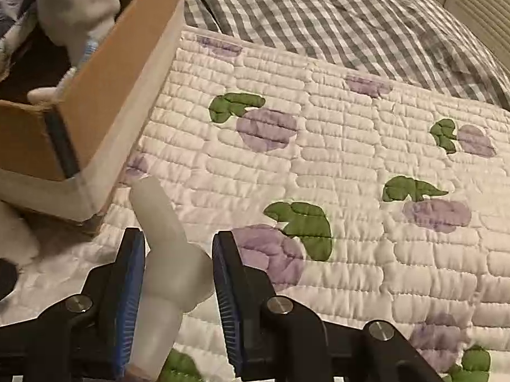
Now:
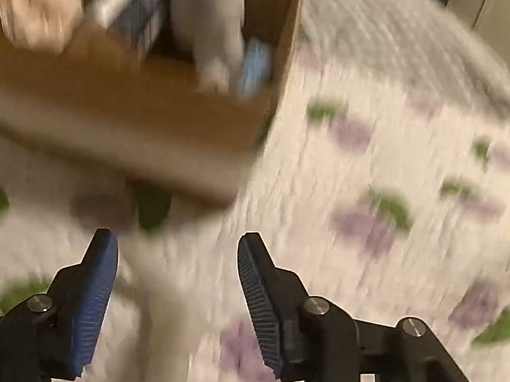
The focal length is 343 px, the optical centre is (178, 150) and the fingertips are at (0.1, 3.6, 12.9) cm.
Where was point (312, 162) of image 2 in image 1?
[213, 167]
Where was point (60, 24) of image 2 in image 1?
out of view
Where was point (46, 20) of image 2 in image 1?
out of view
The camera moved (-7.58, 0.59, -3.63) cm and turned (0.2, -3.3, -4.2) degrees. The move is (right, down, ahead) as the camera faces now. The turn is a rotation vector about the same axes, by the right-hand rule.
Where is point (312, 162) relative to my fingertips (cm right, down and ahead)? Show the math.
Match in image 1: (213, 167)
Lens distortion: too large to triangulate
Depth by eye ≈ 26.3 cm
Right of the camera ≈ 10.9 cm
Down from the camera ≈ 1.0 cm
Offset = (right, down, depth) - fingertips = (10.9, 1.0, 26.3) - (0.1, 3.6, 12.9) = (10.8, -2.6, 13.4) cm
Between the fingers? no
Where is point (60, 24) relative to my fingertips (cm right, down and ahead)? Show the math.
Match in image 1: out of view, so can't triangulate
Depth by eye ≈ 23.8 cm
Right of the camera ≈ -9.0 cm
Down from the camera ≈ -9.7 cm
Offset = (right, down, depth) - fingertips = (-9.0, -9.7, 23.8) - (0.1, 3.6, 12.9) = (-9.1, -13.3, 10.9) cm
Between the fingers? no
